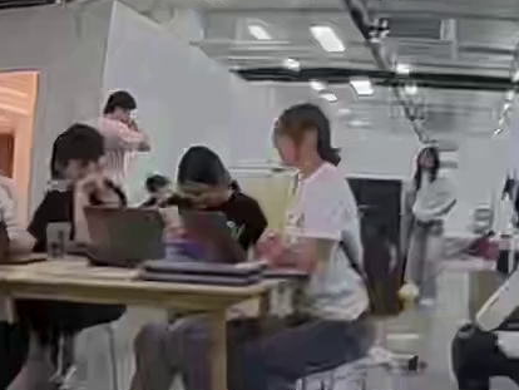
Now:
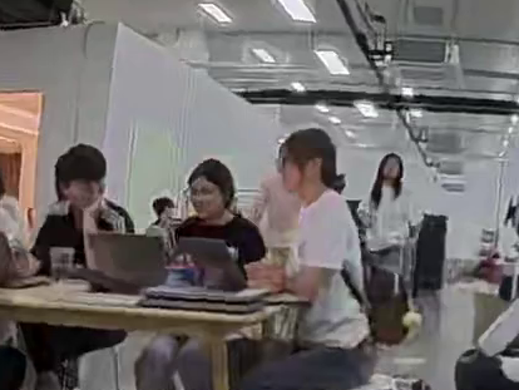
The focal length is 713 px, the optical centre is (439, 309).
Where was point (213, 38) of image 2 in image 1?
[208, 15]
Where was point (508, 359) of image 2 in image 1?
[504, 334]
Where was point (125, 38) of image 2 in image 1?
[120, 15]
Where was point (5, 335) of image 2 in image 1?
[3, 312]
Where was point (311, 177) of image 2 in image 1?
[307, 151]
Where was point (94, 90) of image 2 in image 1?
[89, 69]
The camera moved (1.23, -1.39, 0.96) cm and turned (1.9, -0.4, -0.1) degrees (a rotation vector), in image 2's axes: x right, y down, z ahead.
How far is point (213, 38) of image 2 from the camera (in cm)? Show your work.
Same point in image 1: (208, 15)
Lens distortion: too large to triangulate
Estimated depth ≈ 802.9 cm
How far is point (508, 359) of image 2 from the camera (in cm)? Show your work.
Same point in image 1: (504, 334)
Lens distortion: small
Without the rotation = (504, 334) rotated by (-1.9, 0.4, 0.1) degrees = (509, 358)
Shift in x = 509 − 508 = 1 px, too small to triangulate
Estimated depth ≈ 381.1 cm
